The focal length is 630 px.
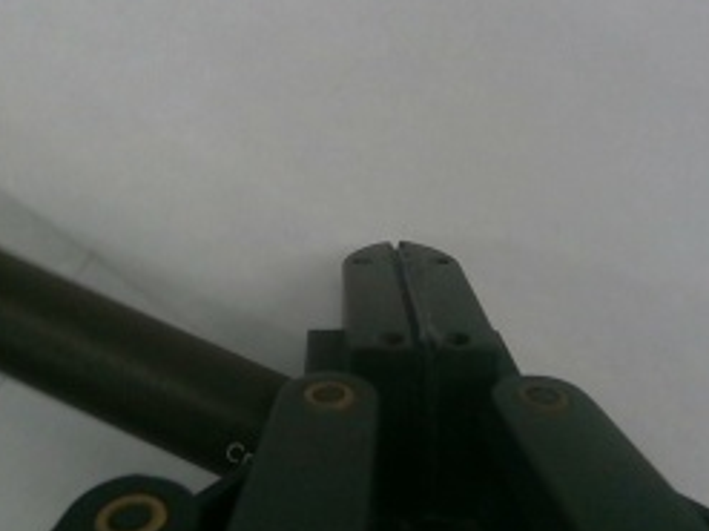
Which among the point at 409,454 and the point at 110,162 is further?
the point at 110,162

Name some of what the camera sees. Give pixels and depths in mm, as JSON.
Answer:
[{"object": "comb", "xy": [21, 325], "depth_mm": 86}]

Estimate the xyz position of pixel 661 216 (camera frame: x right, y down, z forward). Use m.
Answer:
(0.056, -0.009, 0.115)

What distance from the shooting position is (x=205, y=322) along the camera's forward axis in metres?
0.11

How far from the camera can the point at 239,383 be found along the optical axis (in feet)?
0.28

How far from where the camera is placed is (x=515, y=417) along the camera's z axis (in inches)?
2.68

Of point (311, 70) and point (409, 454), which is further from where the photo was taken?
point (311, 70)

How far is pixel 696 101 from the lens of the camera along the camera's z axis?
116mm

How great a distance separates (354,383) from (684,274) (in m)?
0.07

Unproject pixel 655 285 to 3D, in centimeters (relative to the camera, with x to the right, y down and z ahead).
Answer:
(5.4, 0.4, 11.4)

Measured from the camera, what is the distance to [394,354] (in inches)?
2.95

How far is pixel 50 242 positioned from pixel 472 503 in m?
0.09

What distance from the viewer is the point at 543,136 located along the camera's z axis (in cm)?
11.5

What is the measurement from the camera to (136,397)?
0.275ft

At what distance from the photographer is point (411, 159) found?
0.377 feet

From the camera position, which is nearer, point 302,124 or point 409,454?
point 409,454

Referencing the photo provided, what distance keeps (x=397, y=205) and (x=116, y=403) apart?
5.9 cm

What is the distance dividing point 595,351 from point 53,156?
106 millimetres
